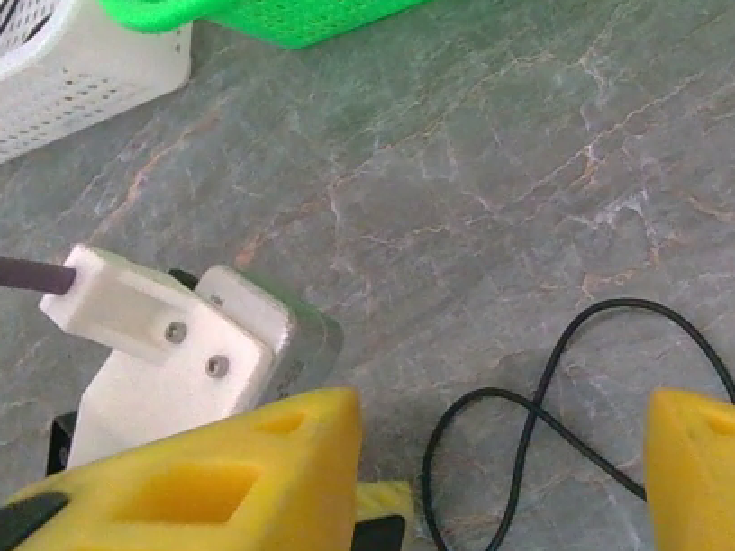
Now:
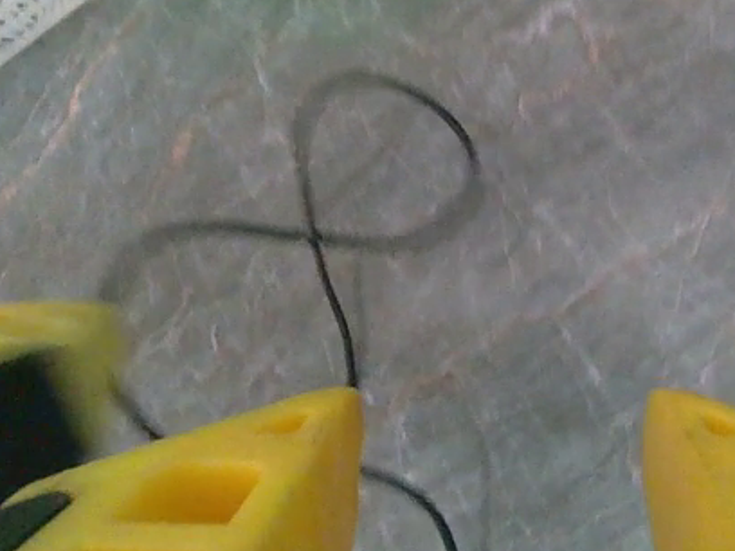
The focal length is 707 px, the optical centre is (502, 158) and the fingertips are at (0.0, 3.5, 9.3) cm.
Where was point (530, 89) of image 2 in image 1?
[595, 271]
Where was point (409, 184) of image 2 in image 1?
[474, 336]
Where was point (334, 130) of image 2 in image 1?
[403, 272]
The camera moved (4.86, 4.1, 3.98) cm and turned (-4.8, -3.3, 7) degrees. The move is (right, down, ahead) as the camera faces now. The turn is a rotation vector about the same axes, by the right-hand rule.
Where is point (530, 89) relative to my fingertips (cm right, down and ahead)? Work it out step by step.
Match in image 1: (595, 271)
Lens distortion: small
Without the rotation = (595, 271) rotated by (4.8, 3.3, -7) degrees = (645, 197)
Shift in x = 645 - 530 = 115 px
Pixels from centre = 645 - 502 = 143 px
Depth = (focal length × move right - pixels from centre × move ahead) / shift = (707 × 4.86 - 143 × 3.98) / 115 = (3436.02 - 569.14) / 115 = 2866.88 / 115 = 24.9 cm
Right of the camera = (x - centre x) × depth / focal length = (530 - 502) × 24.9 / 707 = 1.0 cm
Down from the camera = (y - centre y) × depth / focal length = (89 - 158) × 24.9 / 707 = -2.4 cm
From the fingertips = (right, down, depth) - fingertips = (1.0, -2.4, 24.9) - (0.0, 3.5, 9.3) = (1.0, -5.9, 15.6) cm
Would the fingertips close on that exact spot? no
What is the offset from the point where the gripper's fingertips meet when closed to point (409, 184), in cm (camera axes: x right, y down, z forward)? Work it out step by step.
Match in image 1: (474, 336)
Lens distortion: small
Without the rotation = (474, 336) rotated by (4.8, 3.3, -7) degrees = (533, 274)
Shift in x = 533 - 409 = 124 px
Pixels from centre = 533 - 502 = 31 px
Depth = (focal length × move right - pixels from centre × move ahead) / shift = (707 × 4.86 - 31 × 3.98) / 124 = (3436.02 - 123.38) / 124 = 3312.64 / 124 = 26.7 cm
Right of the camera = (x - centre x) × depth / focal length = (409 - 502) × 26.7 / 707 = -3.5 cm
Down from the camera = (y - centre y) × depth / focal length = (184 - 158) × 26.7 / 707 = 1.0 cm
From the fingertips = (right, down, depth) - fingertips = (-3.5, 1.0, 26.7) - (0.0, 3.5, 9.3) = (-3.5, -2.5, 17.4) cm
Would the fingertips close on that exact spot? no
